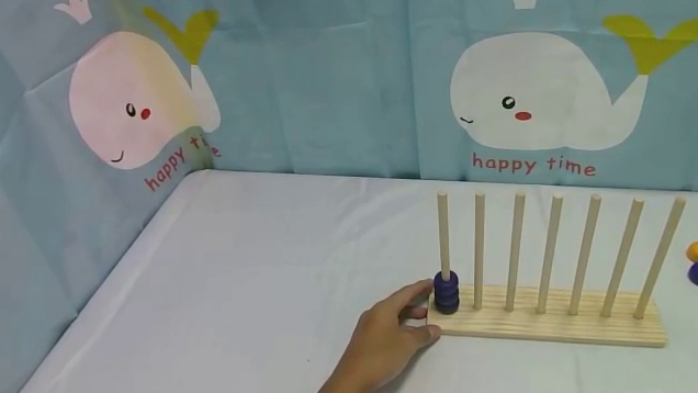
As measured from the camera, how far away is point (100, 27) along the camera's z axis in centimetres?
67.1

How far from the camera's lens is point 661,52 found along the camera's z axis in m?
0.552

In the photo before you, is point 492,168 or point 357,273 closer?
point 357,273

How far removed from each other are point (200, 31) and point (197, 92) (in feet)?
0.383

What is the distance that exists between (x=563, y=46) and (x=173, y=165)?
0.623 metres

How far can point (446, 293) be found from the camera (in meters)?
0.587

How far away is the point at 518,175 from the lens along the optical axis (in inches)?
30.21

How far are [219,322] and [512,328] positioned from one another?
13.73 inches

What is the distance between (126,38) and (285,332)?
0.480 metres

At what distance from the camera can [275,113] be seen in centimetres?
76.4

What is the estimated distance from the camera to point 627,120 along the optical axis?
0.639 metres

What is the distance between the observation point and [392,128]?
74.8 centimetres

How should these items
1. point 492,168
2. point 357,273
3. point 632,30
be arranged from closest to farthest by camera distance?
point 632,30 < point 357,273 < point 492,168

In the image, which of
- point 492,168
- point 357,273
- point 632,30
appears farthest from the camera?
point 492,168

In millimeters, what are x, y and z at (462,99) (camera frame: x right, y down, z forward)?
(157, -149, 682)

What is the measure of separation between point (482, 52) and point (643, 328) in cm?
40.6

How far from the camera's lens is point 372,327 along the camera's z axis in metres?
0.550

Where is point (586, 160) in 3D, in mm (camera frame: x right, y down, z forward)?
(349, -56, 714)

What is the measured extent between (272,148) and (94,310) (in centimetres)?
32.8

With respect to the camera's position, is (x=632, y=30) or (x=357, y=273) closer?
(x=632, y=30)

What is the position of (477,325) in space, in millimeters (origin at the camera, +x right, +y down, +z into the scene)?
(148, 163, 595)

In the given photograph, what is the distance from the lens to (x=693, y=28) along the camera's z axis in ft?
1.704
